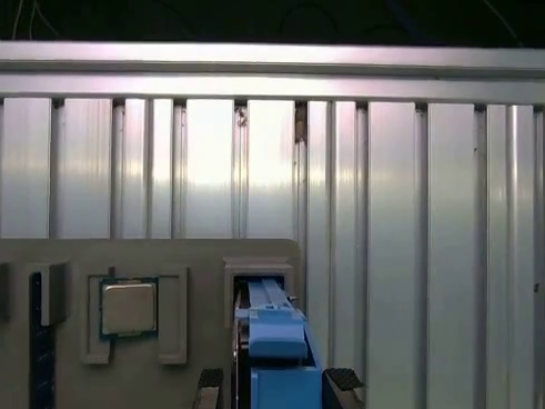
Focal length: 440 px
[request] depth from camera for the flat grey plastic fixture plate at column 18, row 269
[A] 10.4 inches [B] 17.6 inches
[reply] [A]
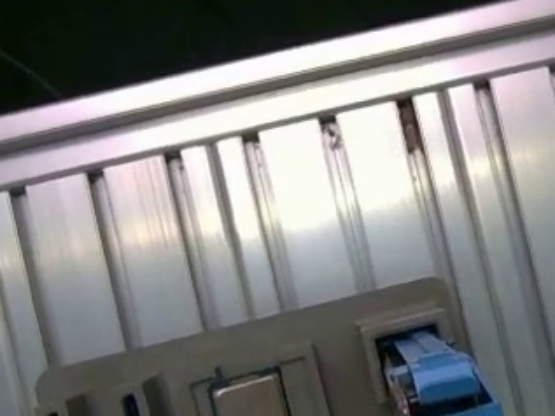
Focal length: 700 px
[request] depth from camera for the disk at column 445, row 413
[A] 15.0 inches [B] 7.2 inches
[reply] [B]
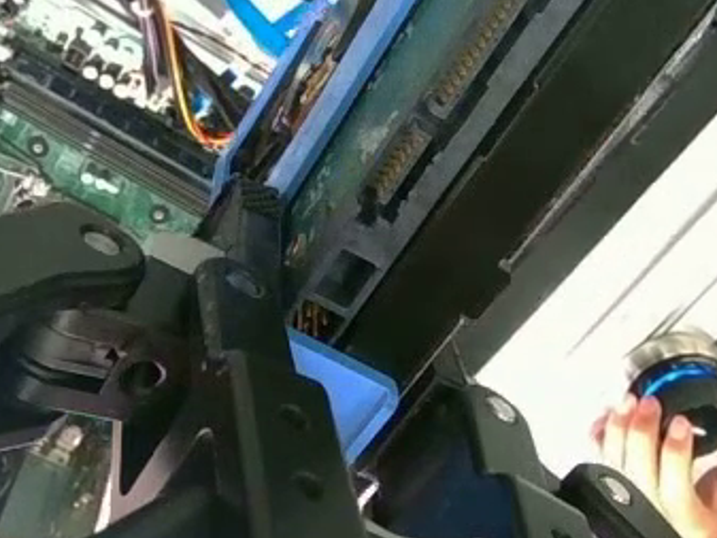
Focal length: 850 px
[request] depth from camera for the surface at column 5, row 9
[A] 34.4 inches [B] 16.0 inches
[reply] [B]
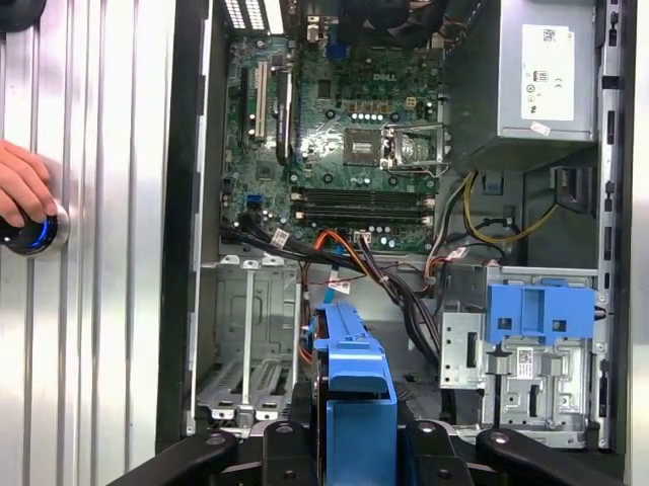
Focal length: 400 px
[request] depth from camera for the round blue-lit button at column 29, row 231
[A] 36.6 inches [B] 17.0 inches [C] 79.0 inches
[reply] [B]
